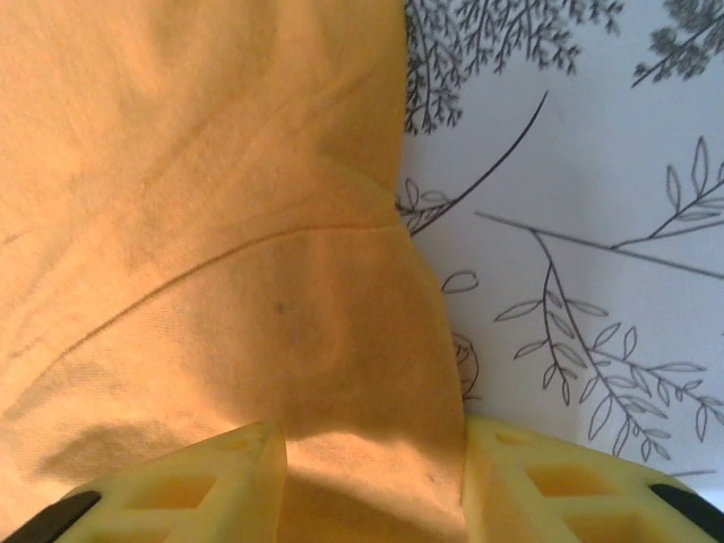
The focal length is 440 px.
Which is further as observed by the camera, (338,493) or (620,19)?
(338,493)

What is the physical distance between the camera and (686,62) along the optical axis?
6.8 cm

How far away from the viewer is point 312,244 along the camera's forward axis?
0.086m

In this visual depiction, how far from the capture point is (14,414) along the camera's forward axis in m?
0.116

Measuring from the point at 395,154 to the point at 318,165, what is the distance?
1.4 cm

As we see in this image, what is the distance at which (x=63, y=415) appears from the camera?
0.365 ft

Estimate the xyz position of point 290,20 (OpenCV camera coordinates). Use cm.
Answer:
(-1.3, -4.4, 7.7)

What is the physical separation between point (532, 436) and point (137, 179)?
92 mm

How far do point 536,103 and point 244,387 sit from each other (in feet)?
0.261

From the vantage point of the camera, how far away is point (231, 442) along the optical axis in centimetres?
8.0

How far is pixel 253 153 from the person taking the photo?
0.084m

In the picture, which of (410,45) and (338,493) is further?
(338,493)

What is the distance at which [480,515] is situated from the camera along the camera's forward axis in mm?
77

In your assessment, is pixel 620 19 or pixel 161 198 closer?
pixel 620 19

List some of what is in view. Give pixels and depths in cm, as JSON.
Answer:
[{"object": "orange fabric", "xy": [339, 339], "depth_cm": 8.9}]

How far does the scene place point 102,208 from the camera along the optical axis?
0.309ft

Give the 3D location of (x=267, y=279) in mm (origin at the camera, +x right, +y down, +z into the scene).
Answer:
(-20, 2, 89)
